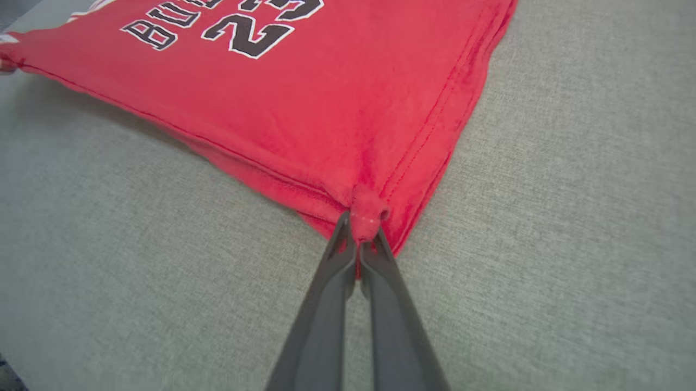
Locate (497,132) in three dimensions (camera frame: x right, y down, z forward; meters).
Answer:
(0.086, -0.036, 0.149)

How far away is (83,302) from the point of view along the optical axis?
0.156m

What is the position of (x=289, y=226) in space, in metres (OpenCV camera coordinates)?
(-0.030, 0.017, 0.145)

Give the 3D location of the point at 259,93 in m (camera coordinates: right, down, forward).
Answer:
(-0.058, -0.069, 0.179)

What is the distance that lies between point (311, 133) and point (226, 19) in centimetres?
15.6

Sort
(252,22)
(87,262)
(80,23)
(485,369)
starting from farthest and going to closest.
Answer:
1. (80,23)
2. (252,22)
3. (87,262)
4. (485,369)

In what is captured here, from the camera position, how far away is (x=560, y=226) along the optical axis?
12.4 centimetres

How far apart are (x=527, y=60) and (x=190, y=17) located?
0.904 ft

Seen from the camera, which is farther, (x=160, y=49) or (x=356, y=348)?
(x=160, y=49)

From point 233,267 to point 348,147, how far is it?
9.0 centimetres

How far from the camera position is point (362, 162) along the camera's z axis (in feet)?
0.472

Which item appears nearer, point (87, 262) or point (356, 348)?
point (356, 348)

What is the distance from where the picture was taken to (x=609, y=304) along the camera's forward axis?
4.29 inches

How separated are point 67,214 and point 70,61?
134 mm

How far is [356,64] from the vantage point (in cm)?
17.6

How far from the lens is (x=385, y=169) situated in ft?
0.450

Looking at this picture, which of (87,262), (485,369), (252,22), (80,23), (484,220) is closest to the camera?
(485,369)

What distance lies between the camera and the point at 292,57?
18.9 cm

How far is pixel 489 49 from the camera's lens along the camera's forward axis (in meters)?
0.172

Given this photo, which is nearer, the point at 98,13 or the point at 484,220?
the point at 484,220

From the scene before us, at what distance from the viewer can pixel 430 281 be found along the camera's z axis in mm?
124

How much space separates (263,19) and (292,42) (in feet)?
0.150

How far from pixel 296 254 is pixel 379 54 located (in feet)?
0.455
